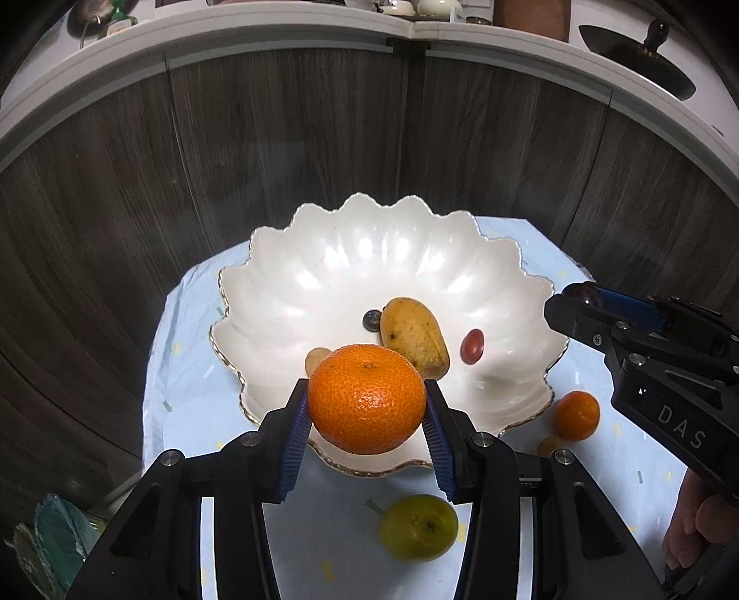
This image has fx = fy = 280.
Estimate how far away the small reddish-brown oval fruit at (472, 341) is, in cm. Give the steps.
True size ≈ 3.0 cm
Opposite edges: (472, 329), (472, 364)
Apparent size = 364 - 329 = 35 px
Depth = focal length · true size / apparent size = 280 · 3.0 / 35 = 24.0 cm
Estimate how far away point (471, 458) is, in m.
0.069
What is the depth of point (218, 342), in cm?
16.6
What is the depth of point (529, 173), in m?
0.386
